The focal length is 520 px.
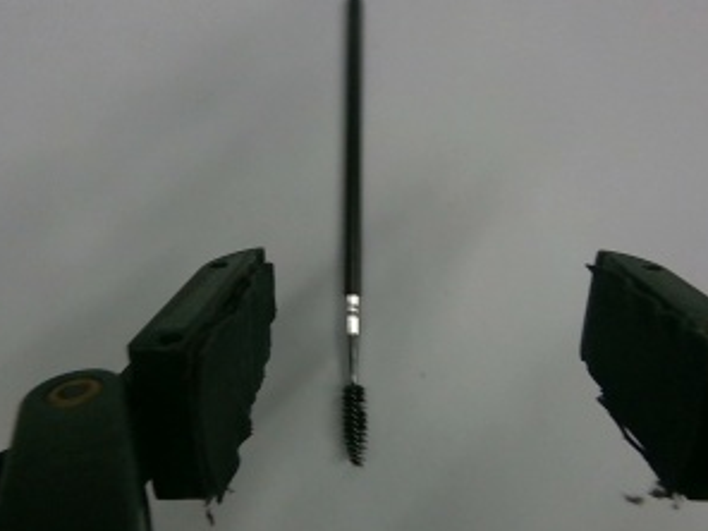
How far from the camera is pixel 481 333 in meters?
0.188

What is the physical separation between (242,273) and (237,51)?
0.420ft

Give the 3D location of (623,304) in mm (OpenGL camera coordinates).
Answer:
(46, -7, -87)

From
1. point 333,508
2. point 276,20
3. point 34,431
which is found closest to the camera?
point 34,431

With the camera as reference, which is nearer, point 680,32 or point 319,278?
point 319,278

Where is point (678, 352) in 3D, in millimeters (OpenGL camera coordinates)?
(48, -13, -73)

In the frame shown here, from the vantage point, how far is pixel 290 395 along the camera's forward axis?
0.586 ft

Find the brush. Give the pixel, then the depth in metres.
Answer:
[352, 197], 0.189 metres

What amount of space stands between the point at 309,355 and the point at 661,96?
0.177 m

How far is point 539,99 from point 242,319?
0.540 ft

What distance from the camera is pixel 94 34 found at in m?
0.188

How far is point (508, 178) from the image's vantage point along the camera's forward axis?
197mm

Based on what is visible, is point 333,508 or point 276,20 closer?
point 333,508

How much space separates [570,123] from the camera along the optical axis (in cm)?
20.3

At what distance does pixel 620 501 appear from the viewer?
7.28 inches

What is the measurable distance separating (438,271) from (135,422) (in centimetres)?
13.4

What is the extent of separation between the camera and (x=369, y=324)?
184mm

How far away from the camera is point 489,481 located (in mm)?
181
